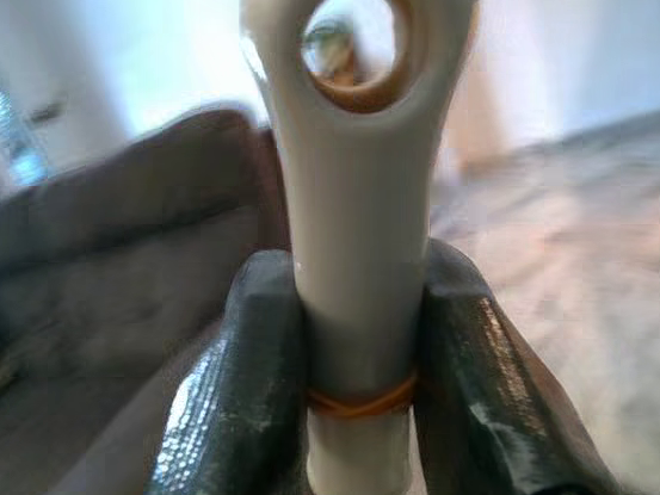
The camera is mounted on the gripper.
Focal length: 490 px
> depth from camera for the spot at pixel (314, 286)
I need it in mm.
73 millimeters.
> Between the spot at pixel (408, 263) and the spot at pixel (405, 452), what's closest to the camera?
The spot at pixel (408, 263).
> The spot at pixel (383, 344) — depth? I need it in mm.
76 millimeters.
> Give me the depth of the spot at pixel (227, 353). I need it in mm.
62 millimeters.
> What's the range from the camera to the spot at pixel (273, 339)? I need it in mm.
64 millimeters.
> What's the distance from my viewpoint to the spot at pixel (372, 315)? I need it in mm.
73 millimeters.
> Measure the straight-line distance from the spot at pixel (227, 353) to the spot at pixel (405, 452). I need it in mm.
51 millimeters.
